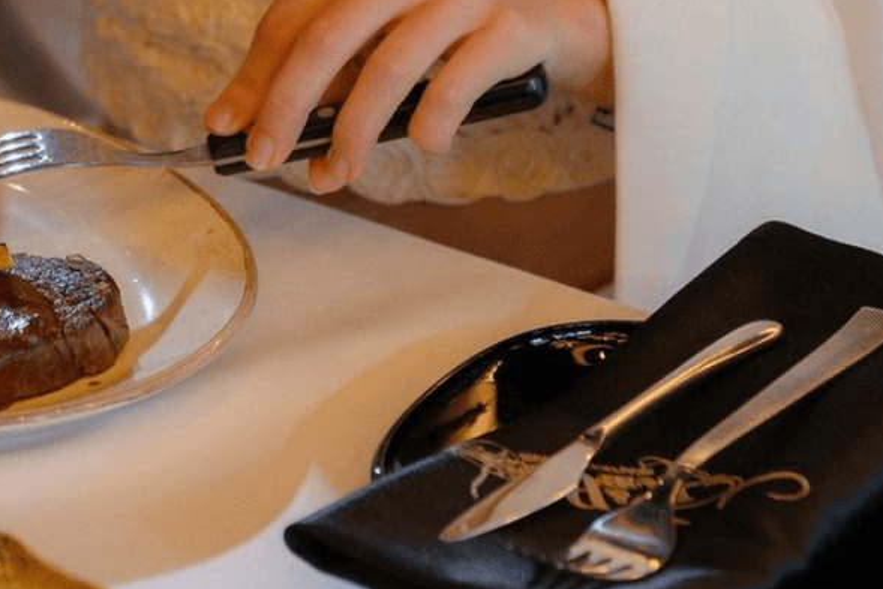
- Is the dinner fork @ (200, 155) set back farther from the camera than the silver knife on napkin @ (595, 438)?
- Yes
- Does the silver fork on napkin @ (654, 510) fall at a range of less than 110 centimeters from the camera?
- Yes
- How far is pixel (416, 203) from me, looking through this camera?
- Approx. 114.4 centimeters
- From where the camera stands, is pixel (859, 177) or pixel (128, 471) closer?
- Pixel (128, 471)
